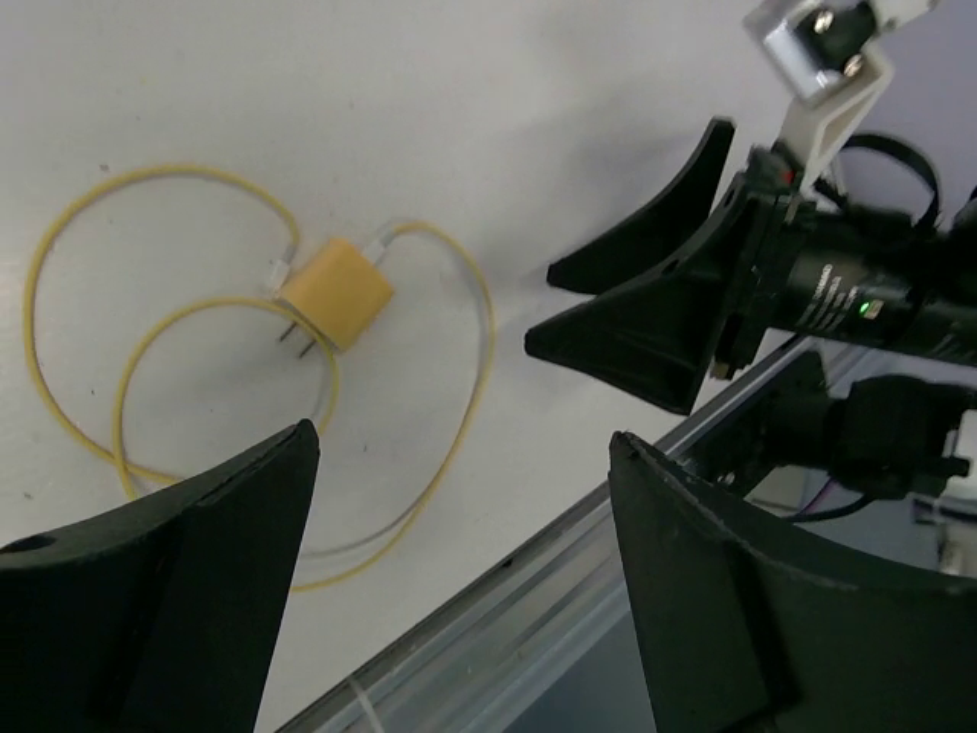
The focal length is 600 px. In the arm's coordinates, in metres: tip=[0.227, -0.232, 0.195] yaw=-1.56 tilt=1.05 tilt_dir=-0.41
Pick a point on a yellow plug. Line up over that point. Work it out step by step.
Yellow plug: at (338, 290)
Going straight down, the gripper lands at: (264, 412)
Error right in the picture: about 0.025 m
Error up in the picture: about 0.060 m
Picture right, in the arm's axes = (cos(yaw), sin(yaw)) = (cos(-1.56), sin(-1.56)) = (0.011, -1.000)
Picture up, in the arm's axes = (-sin(yaw), cos(yaw)) = (1.000, 0.011)
Move = error right * picture right + error up * picture up = 0.025 * (0.011, -1.000) + 0.060 * (1.000, 0.011) = (0.060, -0.024) m
New position = tip + move = (0.227, -0.232) + (0.060, -0.024) = (0.287, -0.256) m
Length of the move = sqrt(0.060^2 + (-0.024)^2) = 0.065 m
Lined up to begin with (within 0.02 m)? 0.065 >= 0.02, so no
